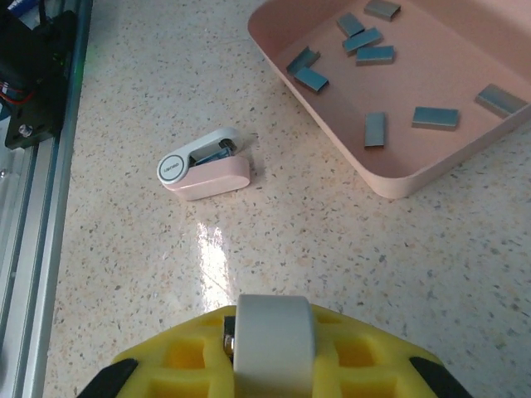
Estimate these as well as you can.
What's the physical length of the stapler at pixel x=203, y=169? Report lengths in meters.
0.062 m
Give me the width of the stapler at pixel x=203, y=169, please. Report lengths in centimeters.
4.2 cm
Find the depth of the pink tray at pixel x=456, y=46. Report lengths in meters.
0.224 m
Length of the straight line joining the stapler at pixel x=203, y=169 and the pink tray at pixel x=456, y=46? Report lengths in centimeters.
19.6 cm
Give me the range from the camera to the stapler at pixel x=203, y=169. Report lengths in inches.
9.0 in
